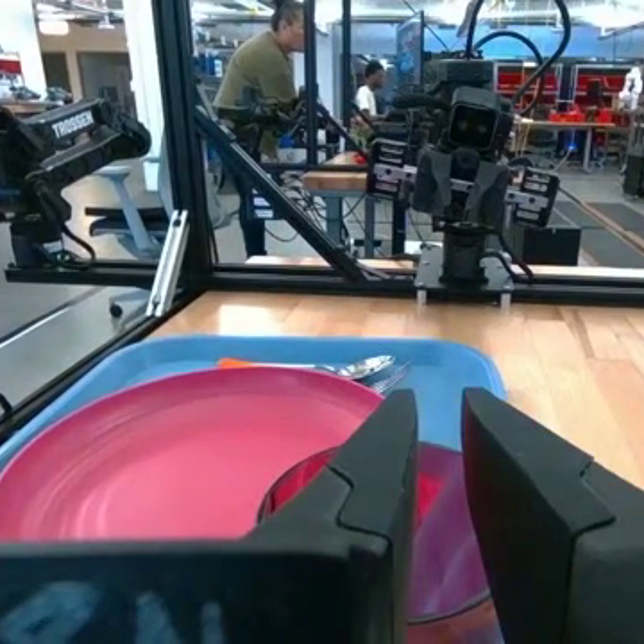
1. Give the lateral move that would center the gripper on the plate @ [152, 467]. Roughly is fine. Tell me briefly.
Just about 0.18 metres to the left.
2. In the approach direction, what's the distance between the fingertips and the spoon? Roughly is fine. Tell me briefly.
The spoon is 0.41 metres ahead.
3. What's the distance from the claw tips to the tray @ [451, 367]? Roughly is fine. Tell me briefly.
0.45 metres.
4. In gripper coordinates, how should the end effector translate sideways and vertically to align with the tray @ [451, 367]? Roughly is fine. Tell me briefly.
It's 0.04 metres to the right and 0.18 metres down.
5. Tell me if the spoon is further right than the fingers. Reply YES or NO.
NO
